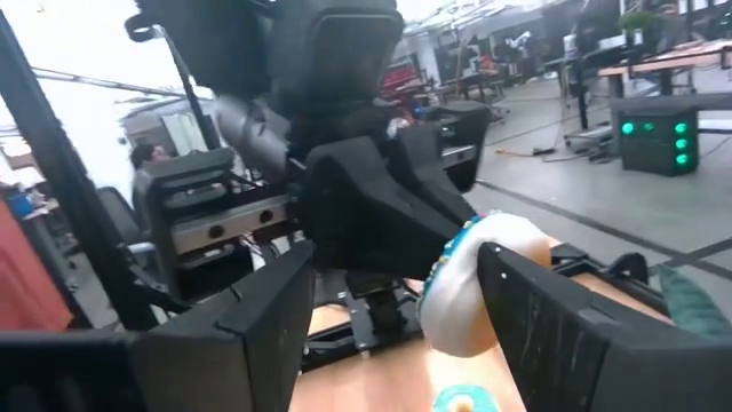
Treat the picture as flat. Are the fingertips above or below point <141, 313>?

The fingertips appear above point <141, 313> in the picture.

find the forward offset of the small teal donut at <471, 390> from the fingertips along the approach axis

The approach depth from the fingertips to the small teal donut at <471, 390> is about 24.6 cm.

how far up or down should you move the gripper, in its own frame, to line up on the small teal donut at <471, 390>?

The gripper's vertical error to the small teal donut at <471, 390>, expressed in its own frame, is 32.0 cm down.

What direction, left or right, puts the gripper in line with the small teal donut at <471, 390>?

To grasp the small teal donut at <471, 390>, the jaws have to slide right.

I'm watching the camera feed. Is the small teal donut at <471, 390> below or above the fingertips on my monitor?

In the picture, the small teal donut at <471, 390> is below the fingertips.

